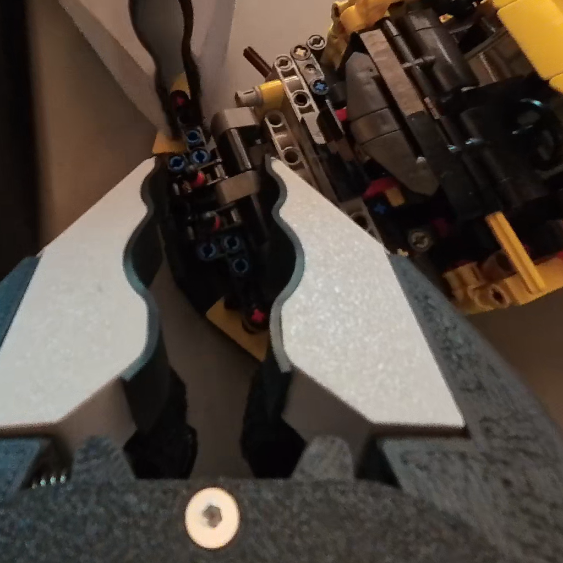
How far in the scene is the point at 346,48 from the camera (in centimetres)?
14.5

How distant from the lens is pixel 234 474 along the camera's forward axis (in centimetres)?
14.9

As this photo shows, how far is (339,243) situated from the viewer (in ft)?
0.33

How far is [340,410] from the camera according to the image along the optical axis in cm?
7.1

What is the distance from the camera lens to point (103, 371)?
7.0 cm

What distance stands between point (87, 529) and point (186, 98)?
0.13 meters

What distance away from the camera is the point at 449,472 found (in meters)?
0.07

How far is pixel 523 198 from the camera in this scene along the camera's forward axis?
130 mm

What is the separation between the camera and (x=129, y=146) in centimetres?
16.3

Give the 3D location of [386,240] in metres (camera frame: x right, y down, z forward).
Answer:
(0.031, -0.015, 0.143)

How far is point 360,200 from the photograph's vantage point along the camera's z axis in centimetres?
13.9

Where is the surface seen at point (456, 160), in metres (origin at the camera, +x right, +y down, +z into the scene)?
(0.049, -0.037, 0.132)

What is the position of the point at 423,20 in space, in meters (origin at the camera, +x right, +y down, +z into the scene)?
(0.045, -0.085, 0.138)
